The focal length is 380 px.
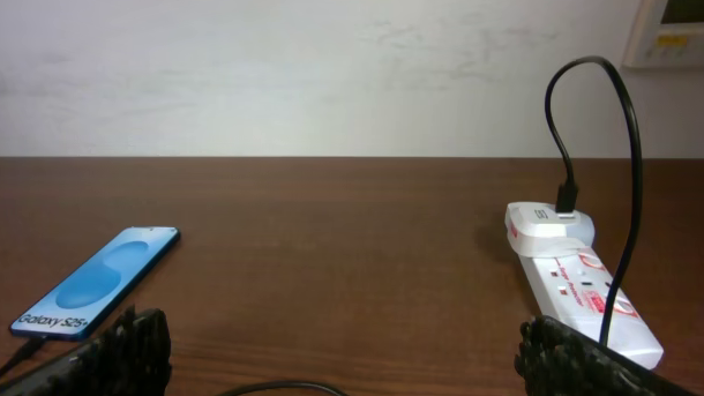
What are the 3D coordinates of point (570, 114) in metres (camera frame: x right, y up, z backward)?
(0.338, 0.129, -0.574)

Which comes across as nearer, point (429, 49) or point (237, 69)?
point (429, 49)

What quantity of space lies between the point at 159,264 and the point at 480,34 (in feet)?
1.681

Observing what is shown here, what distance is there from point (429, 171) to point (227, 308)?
361mm

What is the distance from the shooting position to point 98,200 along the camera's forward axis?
534mm

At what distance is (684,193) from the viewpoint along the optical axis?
0.491m

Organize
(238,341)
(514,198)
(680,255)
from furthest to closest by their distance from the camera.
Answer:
(514,198)
(680,255)
(238,341)

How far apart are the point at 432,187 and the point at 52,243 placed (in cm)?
48.3

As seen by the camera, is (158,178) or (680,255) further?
(158,178)

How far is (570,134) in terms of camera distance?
589mm

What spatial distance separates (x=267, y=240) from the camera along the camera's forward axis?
43.0 centimetres

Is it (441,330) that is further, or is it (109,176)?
(109,176)

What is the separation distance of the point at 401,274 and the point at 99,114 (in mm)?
598

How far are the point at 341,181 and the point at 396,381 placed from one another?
1.074 ft

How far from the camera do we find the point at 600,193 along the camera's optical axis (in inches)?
19.65

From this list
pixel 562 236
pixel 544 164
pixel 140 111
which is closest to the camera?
pixel 562 236

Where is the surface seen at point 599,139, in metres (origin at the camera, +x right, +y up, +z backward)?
(0.392, 0.093, -0.588)

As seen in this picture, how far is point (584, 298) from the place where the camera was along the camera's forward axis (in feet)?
0.987

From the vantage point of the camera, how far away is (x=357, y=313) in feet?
1.080

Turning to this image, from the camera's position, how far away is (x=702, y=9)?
0.487m

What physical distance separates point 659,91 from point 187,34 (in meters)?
0.712

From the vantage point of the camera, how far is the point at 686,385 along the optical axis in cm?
26.1

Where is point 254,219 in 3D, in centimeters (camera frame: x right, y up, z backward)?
(-12.3, -2.7, -47.2)
